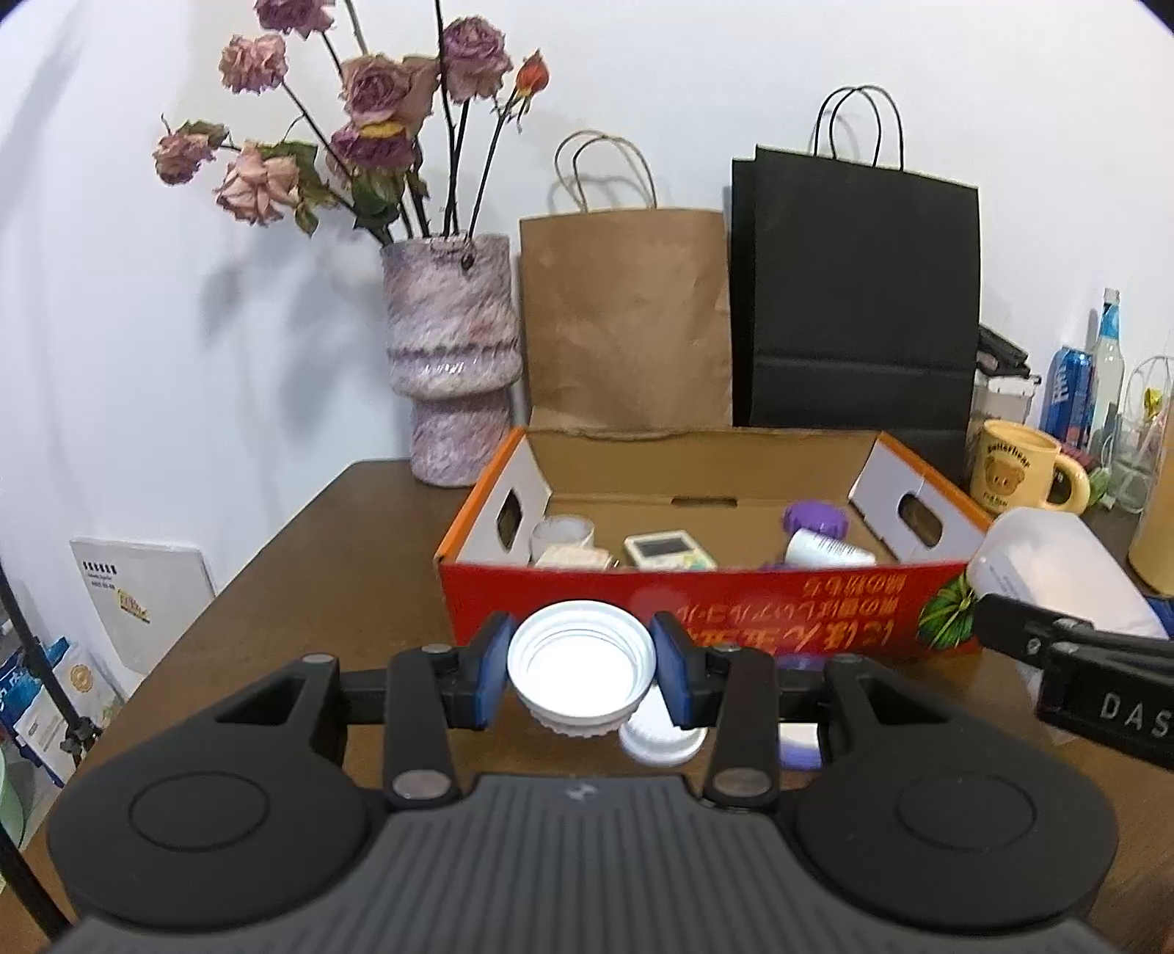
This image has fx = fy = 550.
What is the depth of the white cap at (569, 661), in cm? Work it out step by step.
Real size ≈ 3.6 cm
Edge pixels: (515, 634), (642, 697)
Size in pixels = sqrt((642 - 515)^2 + (697 - 634)^2) = 142 px
Depth = focal length * real size / size in pixels = 550 * 3.6 / 142 = 13.9 cm
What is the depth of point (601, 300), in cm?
50.8
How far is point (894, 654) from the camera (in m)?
0.27
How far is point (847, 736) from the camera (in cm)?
7.0
